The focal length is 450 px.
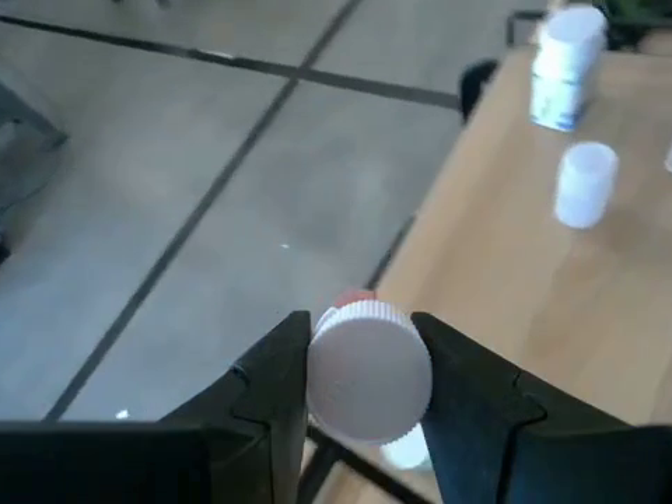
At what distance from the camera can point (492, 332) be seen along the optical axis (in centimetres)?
32.3

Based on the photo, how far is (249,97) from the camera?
2176mm

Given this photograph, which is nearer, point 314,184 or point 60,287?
point 314,184

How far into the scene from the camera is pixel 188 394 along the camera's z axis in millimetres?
1522

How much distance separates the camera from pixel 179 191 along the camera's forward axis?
2025 mm

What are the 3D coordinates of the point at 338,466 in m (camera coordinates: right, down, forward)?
(0.002, 0.220, 0.460)

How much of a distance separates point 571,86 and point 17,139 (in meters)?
3.24

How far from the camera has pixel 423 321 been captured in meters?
0.10

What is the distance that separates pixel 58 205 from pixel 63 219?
12.5cm

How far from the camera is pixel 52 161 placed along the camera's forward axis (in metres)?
2.49

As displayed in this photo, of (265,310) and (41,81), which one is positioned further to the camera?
(41,81)

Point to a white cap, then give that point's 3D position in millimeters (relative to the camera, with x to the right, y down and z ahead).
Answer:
(364, 371), at (5, 23, 87)

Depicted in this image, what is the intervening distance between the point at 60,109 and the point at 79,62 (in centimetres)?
43.8

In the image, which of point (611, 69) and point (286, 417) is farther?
point (611, 69)

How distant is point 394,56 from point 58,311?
183.1cm

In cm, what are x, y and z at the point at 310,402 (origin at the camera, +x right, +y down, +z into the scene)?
(-0.5, 2.9, 8.8)

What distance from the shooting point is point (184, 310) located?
5.555 feet

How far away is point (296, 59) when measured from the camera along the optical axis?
220.0cm
